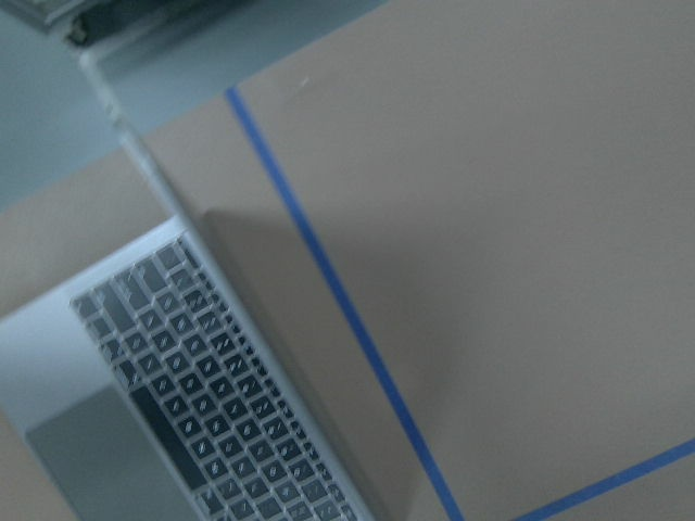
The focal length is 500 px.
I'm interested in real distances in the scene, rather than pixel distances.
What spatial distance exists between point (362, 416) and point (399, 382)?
3.8cm

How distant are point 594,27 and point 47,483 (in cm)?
51.2

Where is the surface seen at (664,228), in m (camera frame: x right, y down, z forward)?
(0.221, -0.024, 0.351)

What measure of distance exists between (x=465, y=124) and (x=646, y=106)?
12.2cm

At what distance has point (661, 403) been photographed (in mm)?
367

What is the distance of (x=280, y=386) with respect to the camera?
13.46 inches

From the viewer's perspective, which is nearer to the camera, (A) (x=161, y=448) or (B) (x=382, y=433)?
(A) (x=161, y=448)

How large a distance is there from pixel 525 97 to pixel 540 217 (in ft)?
0.28

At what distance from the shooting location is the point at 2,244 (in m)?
0.38

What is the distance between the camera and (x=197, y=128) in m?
0.37

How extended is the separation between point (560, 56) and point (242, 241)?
259mm

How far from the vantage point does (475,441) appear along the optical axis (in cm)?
38.1

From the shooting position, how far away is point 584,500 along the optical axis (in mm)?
381

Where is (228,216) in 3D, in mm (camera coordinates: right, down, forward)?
(-88, -34, 375)

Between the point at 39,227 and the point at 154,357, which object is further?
the point at 39,227

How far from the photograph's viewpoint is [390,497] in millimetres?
382

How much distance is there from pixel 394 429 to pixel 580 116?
261 mm

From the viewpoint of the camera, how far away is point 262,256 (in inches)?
14.79

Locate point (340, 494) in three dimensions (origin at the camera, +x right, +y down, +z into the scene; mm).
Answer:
(-5, 161, 350)

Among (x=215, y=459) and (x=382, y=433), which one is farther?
(x=382, y=433)

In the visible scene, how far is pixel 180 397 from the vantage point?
13.38 inches
